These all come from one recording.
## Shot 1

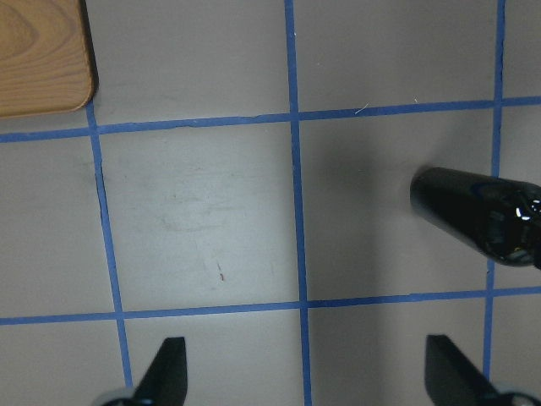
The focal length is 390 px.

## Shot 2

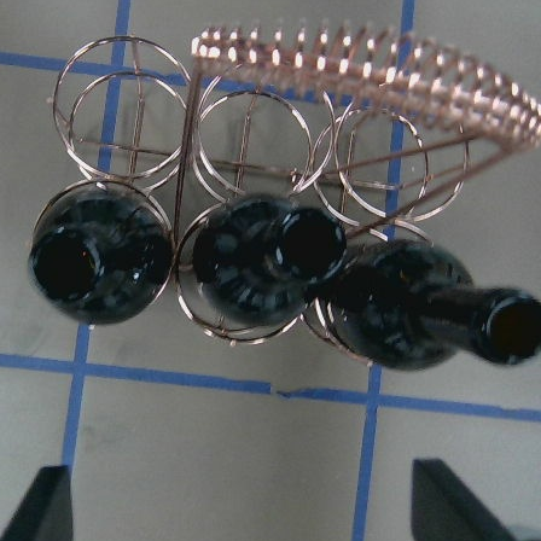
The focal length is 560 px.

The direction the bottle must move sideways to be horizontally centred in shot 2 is right.
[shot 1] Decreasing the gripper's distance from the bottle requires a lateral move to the right.
